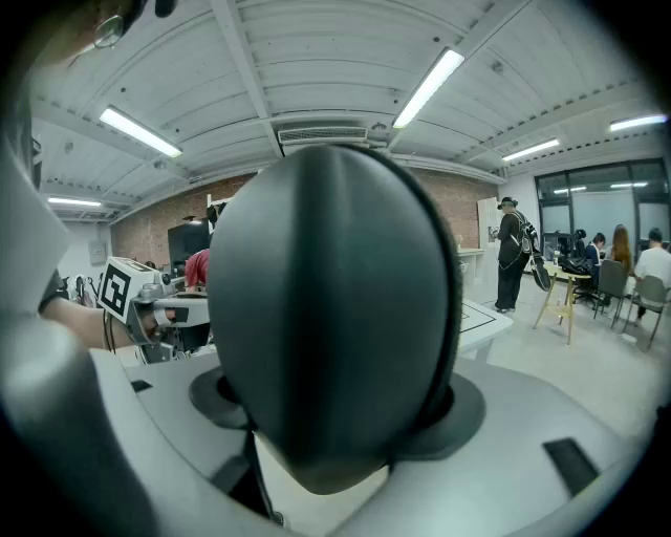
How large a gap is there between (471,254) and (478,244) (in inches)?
45.36

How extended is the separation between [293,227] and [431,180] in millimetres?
4027

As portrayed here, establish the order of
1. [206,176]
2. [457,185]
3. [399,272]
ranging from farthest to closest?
[457,185] > [206,176] > [399,272]

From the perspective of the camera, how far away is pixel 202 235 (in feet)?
7.353

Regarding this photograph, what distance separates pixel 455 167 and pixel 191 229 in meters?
5.273

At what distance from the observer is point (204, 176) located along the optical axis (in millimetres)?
2442

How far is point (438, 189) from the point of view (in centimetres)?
295.5

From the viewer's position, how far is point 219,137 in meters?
1.728

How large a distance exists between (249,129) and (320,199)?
9.750 ft

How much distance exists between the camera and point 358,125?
2001mm

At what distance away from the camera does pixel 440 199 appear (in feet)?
9.791

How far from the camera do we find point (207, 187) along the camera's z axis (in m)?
2.569

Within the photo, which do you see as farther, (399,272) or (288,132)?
(288,132)

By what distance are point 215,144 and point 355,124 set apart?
230.6 cm

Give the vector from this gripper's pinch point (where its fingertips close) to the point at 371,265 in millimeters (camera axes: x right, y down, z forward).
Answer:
(19, -53, -54)

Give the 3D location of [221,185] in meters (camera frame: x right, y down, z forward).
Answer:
(-2.292, -1.641, 2.579)

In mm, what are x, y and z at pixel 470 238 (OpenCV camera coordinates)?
(3294, -679, 3149)

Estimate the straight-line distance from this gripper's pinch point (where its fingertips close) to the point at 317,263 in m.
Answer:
0.077

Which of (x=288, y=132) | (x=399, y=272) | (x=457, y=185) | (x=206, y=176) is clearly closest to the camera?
(x=399, y=272)

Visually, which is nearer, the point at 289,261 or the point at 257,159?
the point at 289,261

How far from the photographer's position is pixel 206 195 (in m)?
2.585

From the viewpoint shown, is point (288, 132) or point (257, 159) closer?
point (288, 132)

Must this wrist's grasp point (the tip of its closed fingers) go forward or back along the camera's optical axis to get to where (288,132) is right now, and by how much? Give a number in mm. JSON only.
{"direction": "forward", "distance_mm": 1711}

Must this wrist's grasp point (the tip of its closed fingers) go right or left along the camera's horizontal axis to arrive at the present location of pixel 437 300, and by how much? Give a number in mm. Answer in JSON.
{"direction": "right", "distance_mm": 45}

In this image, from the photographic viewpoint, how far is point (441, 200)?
2990mm

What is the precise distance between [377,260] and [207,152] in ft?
11.696

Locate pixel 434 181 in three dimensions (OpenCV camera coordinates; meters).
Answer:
(2.199, -1.874, 2.928)
